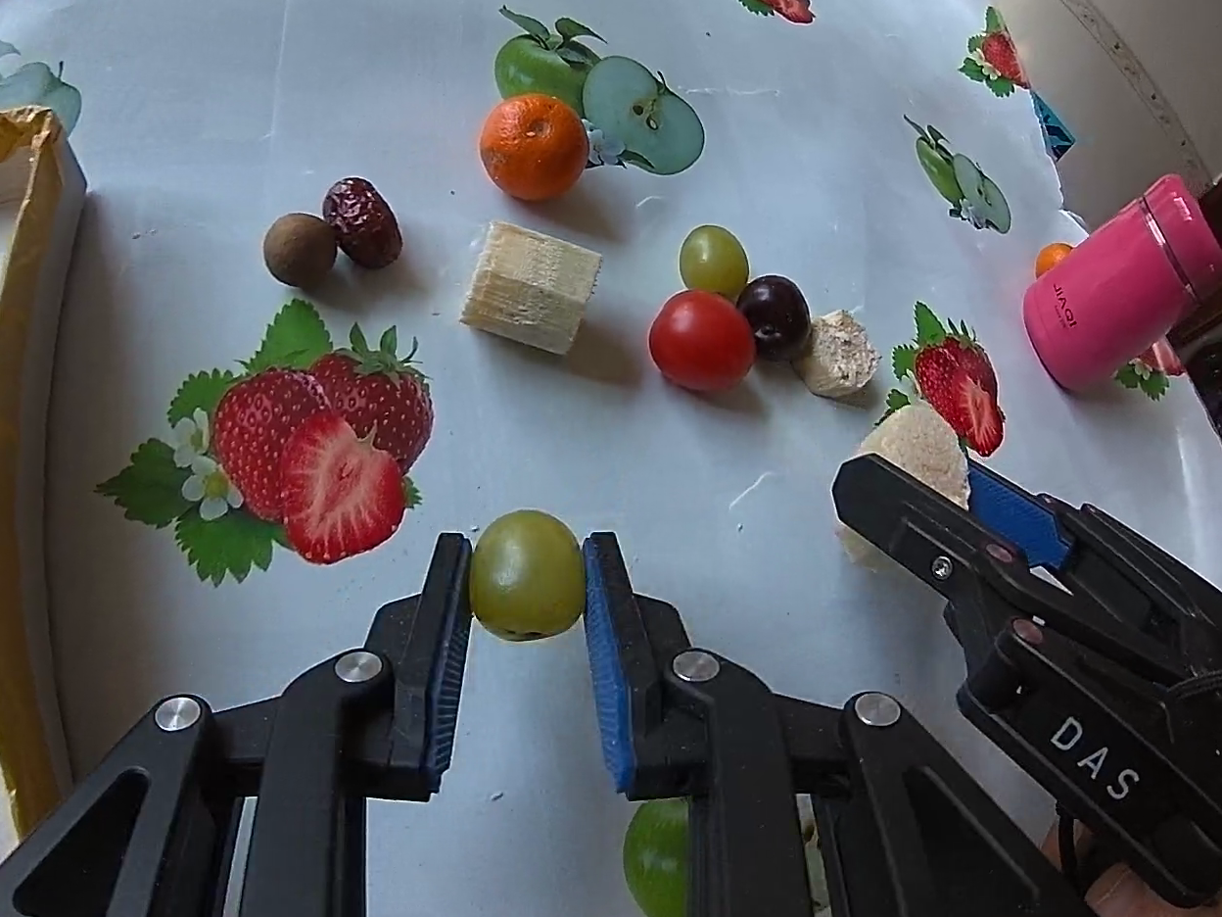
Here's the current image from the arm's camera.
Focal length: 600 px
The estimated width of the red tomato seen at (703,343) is 32 millimeters.
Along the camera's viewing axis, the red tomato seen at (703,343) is 168 millimeters out.
